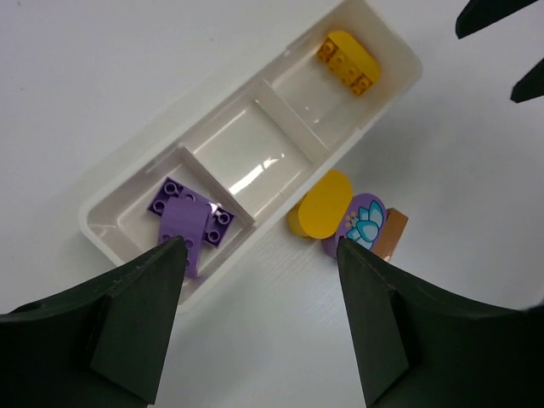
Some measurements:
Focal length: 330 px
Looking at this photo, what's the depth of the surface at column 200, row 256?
About 263mm
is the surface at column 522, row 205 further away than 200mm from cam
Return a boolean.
True
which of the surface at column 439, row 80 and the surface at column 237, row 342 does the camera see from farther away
The surface at column 439, row 80
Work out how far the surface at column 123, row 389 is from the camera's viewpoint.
About 91mm
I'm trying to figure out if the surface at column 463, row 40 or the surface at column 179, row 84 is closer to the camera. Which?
The surface at column 179, row 84
